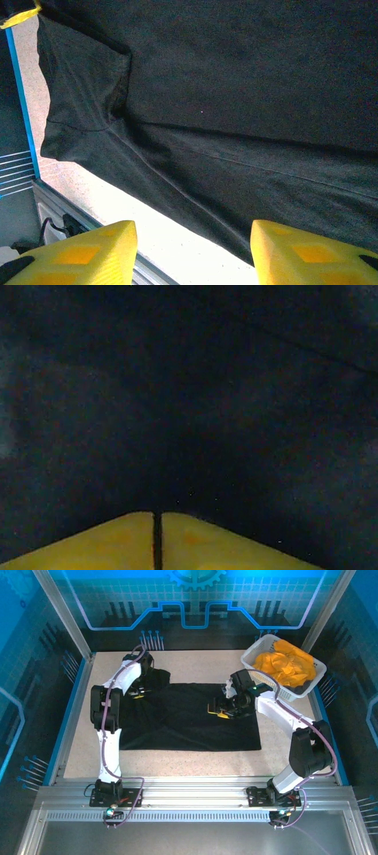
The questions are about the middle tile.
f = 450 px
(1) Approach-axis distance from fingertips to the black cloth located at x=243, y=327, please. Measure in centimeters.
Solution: That'd be 4.0 cm.
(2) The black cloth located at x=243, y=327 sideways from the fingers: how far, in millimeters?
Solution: Close to 22 mm right.
